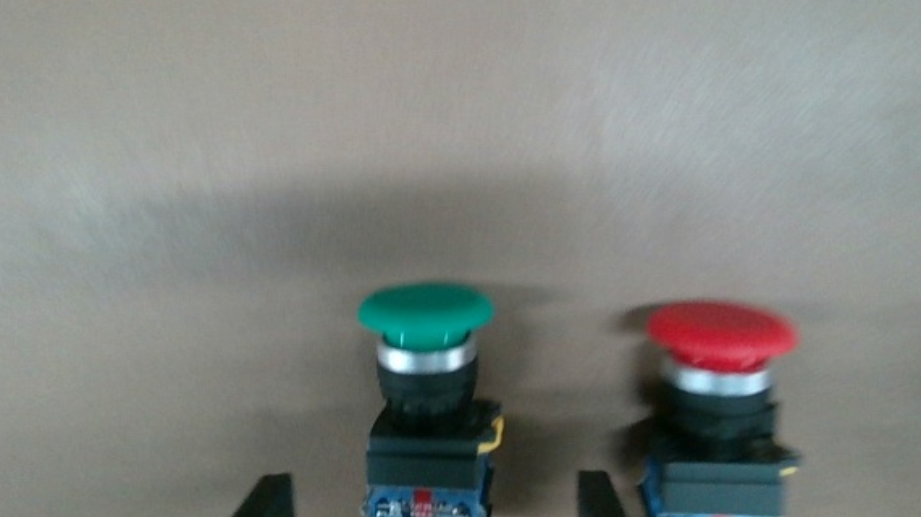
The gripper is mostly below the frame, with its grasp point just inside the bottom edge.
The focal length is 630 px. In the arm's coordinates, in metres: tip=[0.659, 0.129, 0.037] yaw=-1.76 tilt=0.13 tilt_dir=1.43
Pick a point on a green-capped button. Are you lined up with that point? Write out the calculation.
Green-capped button: pixel (424, 420)
Where the gripper would land: (442, 473)
Offset right in the picture: about -0.006 m
Offset up in the picture: about 0.015 m
Picture right, in the arm's axes = (cos(yaw), sin(yaw)) = (cos(-1.76), sin(-1.76)) = (-0.188, -0.982)
Picture up, in the arm's axes = (-sin(yaw), cos(yaw)) = (0.982, -0.188)
Move = offset right * picture right + offset up * picture up = -0.006 * (-0.188, -0.982) + 0.015 * (0.982, -0.188) = (0.016, 0.003) m
Target = tip + move = (0.659, 0.129) + (0.016, 0.003) = (0.675, 0.132) m
Length of the move = sqrt(0.016^2 + 0.003^2) = 0.016 m
Lined up (within 0.02 m)? 0.016 < 0.02, so yes
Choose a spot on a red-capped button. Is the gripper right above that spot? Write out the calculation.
Red-capped button: pixel (719, 420)
Where the gripper would land: (442, 473)
Offset right in the picture: about 0.075 m
Offset up in the picture: about 0.017 m
Picture right, in the arm's axes = (cos(yaw), sin(yaw)) = (cos(-1.76), sin(-1.76)) = (-0.188, -0.982)
Picture up, in the arm's axes = (-sin(yaw), cos(yaw)) = (0.982, -0.188)
Move = offset right * picture right + offset up * picture up = 0.075 * (-0.188, -0.982) + 0.017 * (0.982, -0.188) = (0.003, -0.077) m
Target = tip + move = (0.659, 0.129) + (0.003, -0.077) = (0.662, 0.052) m
Length of the move = sqrt(0.003^2 + (-0.077)^2) = 0.077 m
Lined up (within 0.02 m)? 0.077 >= 0.02, so no
